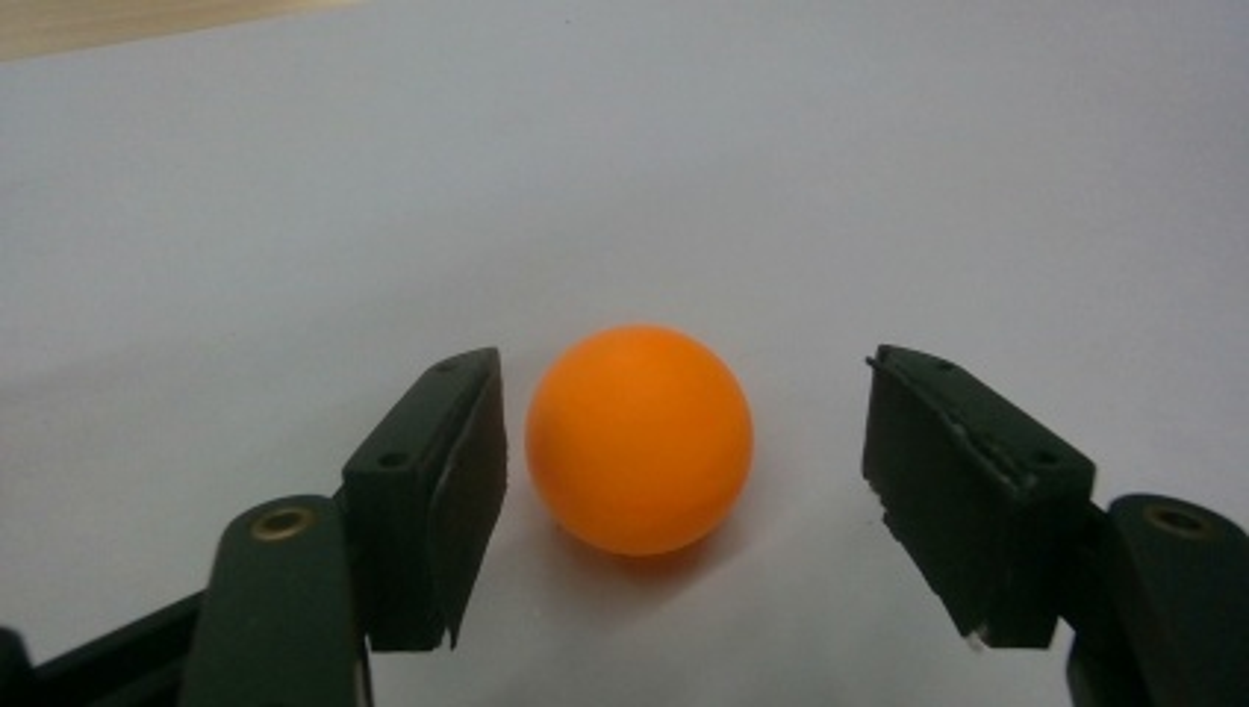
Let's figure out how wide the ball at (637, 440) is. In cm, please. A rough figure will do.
4 centimetres
